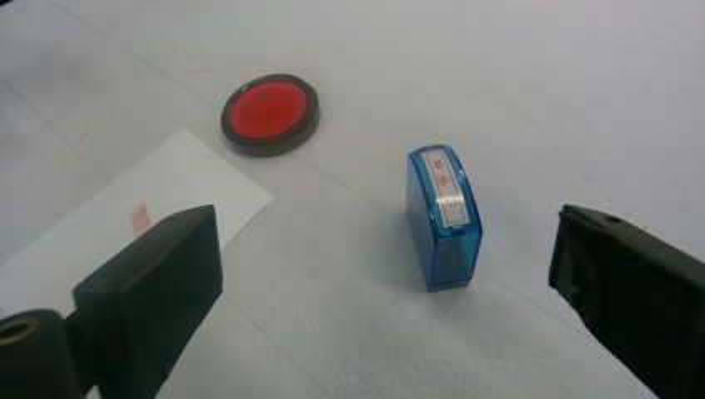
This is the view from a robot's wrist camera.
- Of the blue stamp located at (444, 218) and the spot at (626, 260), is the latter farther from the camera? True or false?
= false
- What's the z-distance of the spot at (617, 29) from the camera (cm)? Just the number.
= 26.8
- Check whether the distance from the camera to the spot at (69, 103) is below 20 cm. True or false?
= false
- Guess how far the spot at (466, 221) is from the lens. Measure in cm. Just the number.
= 14.1
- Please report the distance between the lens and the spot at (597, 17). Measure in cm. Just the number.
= 27.8
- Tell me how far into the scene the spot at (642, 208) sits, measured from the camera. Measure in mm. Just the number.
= 190
